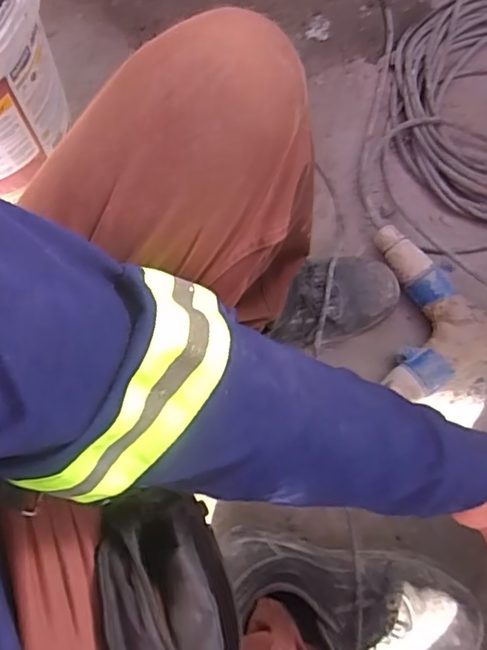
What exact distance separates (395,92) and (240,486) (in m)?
0.714

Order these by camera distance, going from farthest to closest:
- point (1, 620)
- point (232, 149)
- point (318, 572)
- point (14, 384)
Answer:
point (318, 572), point (1, 620), point (232, 149), point (14, 384)

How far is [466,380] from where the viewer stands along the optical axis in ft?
2.586

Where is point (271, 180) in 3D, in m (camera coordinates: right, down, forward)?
(0.014, -0.079, 0.302)

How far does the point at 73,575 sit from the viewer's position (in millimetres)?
335

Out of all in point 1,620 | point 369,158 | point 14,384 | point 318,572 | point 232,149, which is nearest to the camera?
point 14,384

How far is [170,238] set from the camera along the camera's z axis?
0.296 metres

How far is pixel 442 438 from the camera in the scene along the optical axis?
0.391 m

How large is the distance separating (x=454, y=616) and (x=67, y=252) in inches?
23.66

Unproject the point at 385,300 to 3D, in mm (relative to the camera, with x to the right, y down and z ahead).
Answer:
(177, -35, 739)

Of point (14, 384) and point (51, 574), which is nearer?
point (14, 384)

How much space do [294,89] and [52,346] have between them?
17.5 centimetres

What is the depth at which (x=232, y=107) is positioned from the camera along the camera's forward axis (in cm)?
26.5

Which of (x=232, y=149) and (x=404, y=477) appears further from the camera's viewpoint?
(x=404, y=477)

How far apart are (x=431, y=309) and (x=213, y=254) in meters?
0.518

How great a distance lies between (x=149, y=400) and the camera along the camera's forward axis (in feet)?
0.912

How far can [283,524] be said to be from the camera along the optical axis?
745mm

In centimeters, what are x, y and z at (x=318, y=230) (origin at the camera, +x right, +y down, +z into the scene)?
(10.3, -13.8, 80.5)

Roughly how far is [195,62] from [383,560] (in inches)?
23.53

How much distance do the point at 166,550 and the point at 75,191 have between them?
234 millimetres

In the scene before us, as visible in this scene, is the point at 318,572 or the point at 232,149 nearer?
the point at 232,149

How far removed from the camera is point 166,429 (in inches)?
11.40

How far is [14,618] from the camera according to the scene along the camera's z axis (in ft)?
1.039
